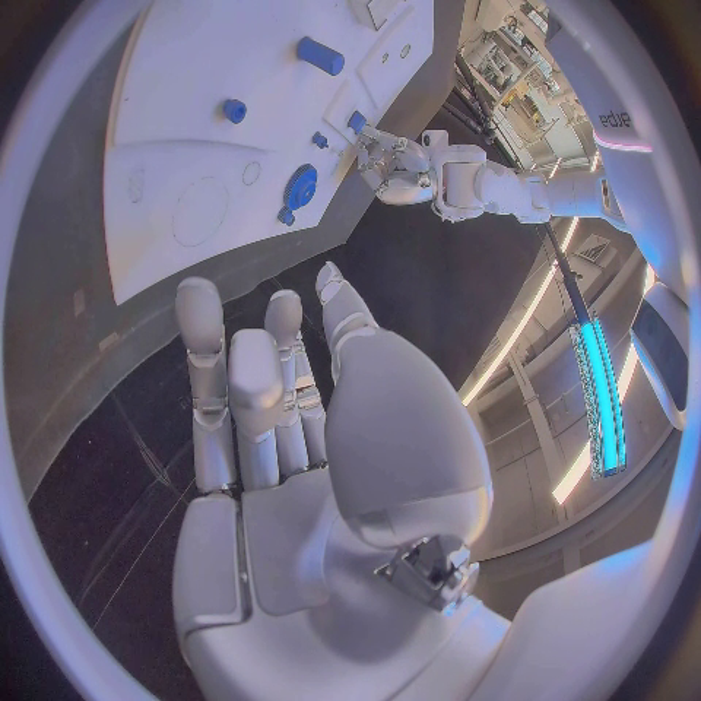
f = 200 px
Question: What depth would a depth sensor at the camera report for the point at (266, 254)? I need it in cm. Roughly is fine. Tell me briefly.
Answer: In this image, the depth of the point at (266, 254) is roughly 33 centimetres.

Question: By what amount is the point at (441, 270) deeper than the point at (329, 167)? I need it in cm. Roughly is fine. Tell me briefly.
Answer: With the point at (329, 167) set to zero depth, the point at (441, 270) sits at 75 centimetres.

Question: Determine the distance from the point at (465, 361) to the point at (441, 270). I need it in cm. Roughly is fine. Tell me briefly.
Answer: The Euclidean distance from the point at (465, 361) to the point at (441, 270) measures 51 centimetres.

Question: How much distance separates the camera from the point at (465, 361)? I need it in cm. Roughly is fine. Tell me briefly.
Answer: From the viewpoint of this photo, the point at (465, 361) is 116 centimetres away.

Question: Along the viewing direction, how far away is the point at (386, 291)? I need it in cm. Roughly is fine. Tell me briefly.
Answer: Along the camera's viewing axis, the point at (386, 291) is 113 centimetres out.

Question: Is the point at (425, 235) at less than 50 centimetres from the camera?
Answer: no

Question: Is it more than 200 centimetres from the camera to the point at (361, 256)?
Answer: no

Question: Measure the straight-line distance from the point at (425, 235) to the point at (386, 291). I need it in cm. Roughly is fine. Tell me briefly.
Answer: The distance of the point at (425, 235) from the point at (386, 291) is about 35 centimetres.

